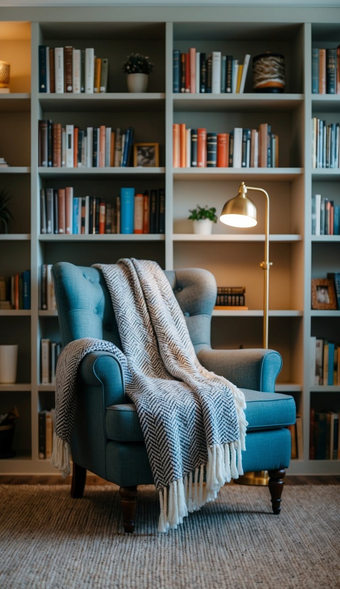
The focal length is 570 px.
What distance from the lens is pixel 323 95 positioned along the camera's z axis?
3098mm

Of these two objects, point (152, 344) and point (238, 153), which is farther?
point (238, 153)

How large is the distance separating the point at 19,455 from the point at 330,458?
173cm

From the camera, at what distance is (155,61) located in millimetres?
3389

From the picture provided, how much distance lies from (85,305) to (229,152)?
1.30 meters

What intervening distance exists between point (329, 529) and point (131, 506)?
762mm

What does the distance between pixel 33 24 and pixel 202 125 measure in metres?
1.09

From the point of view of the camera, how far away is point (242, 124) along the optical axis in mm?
3410

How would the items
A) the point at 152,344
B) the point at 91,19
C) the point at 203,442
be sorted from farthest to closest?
1. the point at 91,19
2. the point at 152,344
3. the point at 203,442

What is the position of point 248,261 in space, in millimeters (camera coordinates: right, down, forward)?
(477, -199, 3443)

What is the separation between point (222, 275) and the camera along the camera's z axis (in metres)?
3.43

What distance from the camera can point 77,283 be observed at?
8.13 feet

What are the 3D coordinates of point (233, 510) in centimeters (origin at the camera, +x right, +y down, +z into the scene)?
(27, 91, 240)

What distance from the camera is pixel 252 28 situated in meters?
3.18

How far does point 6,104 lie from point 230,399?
214 cm

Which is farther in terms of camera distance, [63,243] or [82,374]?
[63,243]

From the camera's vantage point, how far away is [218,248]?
343 centimetres

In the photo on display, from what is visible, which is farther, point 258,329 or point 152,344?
point 258,329

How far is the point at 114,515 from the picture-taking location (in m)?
2.34

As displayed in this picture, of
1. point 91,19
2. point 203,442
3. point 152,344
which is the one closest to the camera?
point 203,442

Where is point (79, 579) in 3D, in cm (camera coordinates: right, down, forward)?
(-28, 88, 175)

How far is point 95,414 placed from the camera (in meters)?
2.17

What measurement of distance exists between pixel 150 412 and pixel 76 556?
536 mm
